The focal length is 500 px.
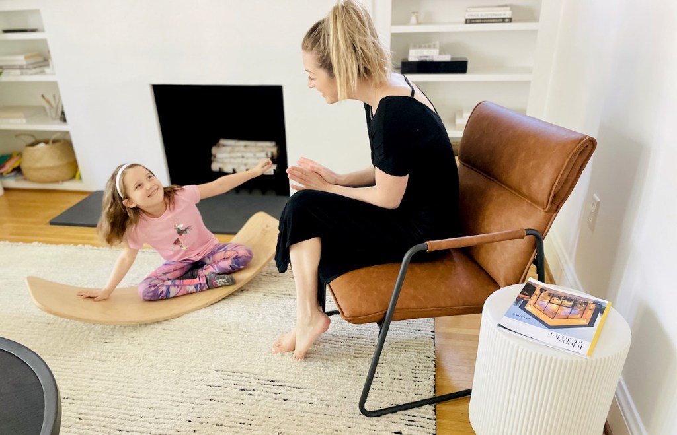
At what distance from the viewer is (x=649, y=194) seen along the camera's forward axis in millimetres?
1384

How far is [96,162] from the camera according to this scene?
3.36 m

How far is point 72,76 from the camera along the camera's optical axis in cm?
315

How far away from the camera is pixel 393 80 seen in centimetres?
155

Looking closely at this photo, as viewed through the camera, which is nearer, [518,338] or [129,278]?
[518,338]

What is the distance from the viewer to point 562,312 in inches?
48.7

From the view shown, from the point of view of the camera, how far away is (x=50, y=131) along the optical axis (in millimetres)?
3654

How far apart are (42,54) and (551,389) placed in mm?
3718

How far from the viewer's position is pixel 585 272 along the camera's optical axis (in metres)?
1.90

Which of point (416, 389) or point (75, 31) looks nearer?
point (416, 389)

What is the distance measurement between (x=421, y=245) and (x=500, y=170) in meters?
0.44

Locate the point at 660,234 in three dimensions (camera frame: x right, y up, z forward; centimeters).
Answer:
(84, -4, 130)

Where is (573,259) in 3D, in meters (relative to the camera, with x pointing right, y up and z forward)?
(0.97, -0.17, 2.07)

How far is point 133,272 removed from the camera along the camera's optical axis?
2.46 meters

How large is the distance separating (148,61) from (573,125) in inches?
94.1

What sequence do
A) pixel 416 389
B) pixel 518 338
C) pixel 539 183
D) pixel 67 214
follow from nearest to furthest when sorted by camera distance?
pixel 518 338 → pixel 539 183 → pixel 416 389 → pixel 67 214

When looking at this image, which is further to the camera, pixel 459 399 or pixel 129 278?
pixel 129 278

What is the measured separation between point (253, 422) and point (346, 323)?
1.90 ft

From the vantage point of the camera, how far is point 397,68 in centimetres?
292

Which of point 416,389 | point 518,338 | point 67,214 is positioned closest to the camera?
point 518,338

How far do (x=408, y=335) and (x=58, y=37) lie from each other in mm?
2779

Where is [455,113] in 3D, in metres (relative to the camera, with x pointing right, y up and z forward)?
(0.71, 0.63, 3.01)

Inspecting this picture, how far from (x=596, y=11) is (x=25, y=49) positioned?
11.5 feet
